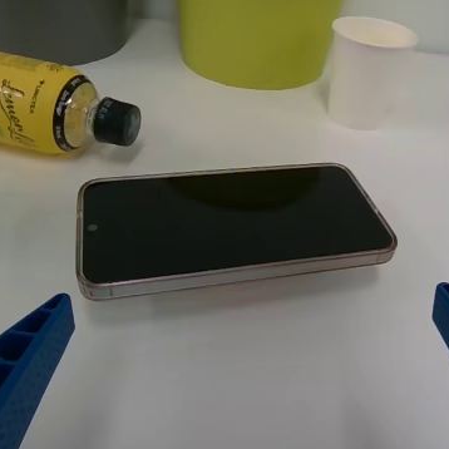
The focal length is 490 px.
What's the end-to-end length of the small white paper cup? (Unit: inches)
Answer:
I'd put the small white paper cup at 3.9 inches.
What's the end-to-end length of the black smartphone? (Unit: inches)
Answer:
I make the black smartphone about 6.4 inches.
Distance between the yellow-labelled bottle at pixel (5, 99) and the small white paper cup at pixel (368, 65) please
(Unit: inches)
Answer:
roughly 10.6 inches
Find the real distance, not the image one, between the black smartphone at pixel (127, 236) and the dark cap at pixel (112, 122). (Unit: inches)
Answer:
I get 4.5 inches.
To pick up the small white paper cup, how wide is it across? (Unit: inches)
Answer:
I'd estimate 2.3 inches.
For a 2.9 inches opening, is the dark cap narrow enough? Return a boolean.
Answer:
true
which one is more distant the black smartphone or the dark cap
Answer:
The farther one is the dark cap.
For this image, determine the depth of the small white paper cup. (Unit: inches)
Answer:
Estimated at 15.6 inches.
